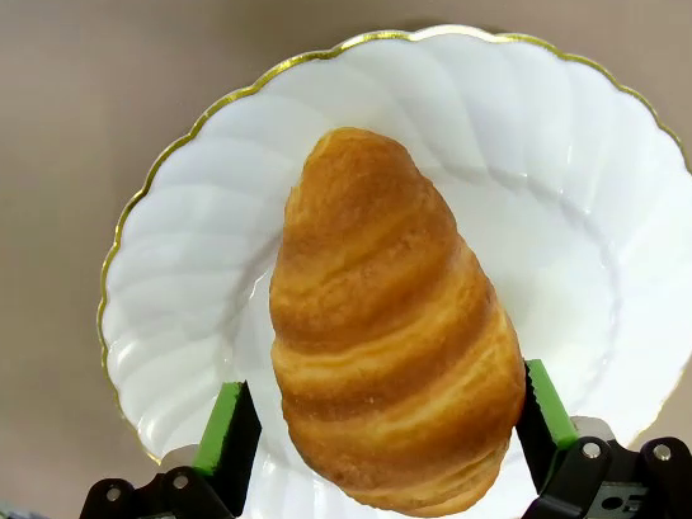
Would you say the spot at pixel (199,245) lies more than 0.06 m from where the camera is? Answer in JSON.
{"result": true}

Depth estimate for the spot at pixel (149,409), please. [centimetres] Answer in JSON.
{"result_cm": 15.2}

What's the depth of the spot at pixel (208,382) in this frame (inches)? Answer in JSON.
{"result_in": 5.9}

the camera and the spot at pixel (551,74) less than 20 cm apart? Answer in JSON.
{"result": true}

